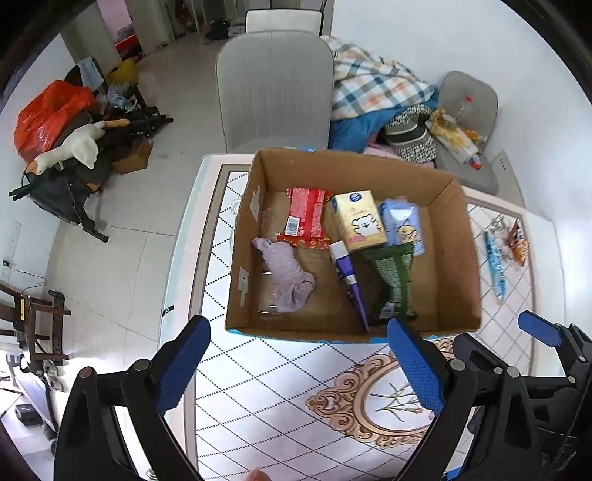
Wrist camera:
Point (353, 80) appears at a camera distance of 0.665 metres.
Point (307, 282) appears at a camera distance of 0.334 metres.
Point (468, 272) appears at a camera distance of 0.275 metres.
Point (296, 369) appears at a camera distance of 0.327 metres.
